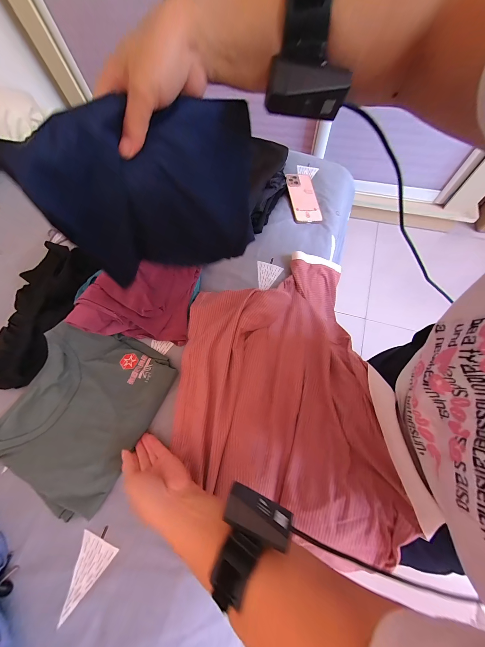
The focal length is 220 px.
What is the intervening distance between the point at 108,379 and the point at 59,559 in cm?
26.3

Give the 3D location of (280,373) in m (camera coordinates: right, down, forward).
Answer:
(0.075, 0.099, 0.438)

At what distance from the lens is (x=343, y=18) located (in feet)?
0.579

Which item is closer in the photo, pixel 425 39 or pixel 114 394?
pixel 425 39

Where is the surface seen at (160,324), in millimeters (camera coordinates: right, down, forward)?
(-162, 2, 441)

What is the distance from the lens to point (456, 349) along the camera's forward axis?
0.220 meters

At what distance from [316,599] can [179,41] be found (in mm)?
493

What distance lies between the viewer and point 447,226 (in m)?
1.114

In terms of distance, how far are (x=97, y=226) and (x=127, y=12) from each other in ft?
4.087

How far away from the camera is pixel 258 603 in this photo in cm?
19.3

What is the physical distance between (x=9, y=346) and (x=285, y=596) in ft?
1.861

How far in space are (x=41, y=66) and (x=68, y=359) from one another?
1.609 m

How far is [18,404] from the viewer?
404 mm

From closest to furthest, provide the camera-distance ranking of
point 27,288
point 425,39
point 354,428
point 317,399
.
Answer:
point 425,39, point 354,428, point 317,399, point 27,288

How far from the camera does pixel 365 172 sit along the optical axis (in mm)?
1100

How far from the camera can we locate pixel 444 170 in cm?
93.9

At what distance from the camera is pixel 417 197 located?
1.065 m

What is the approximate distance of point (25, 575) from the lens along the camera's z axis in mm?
322

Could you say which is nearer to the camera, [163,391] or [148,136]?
[148,136]

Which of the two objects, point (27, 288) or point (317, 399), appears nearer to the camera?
point (317, 399)

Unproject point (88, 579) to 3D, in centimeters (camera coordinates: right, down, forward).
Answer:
(-21.6, 35.9, 31.3)

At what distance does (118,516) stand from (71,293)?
0.404m

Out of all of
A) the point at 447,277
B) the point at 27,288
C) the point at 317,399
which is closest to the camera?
the point at 317,399
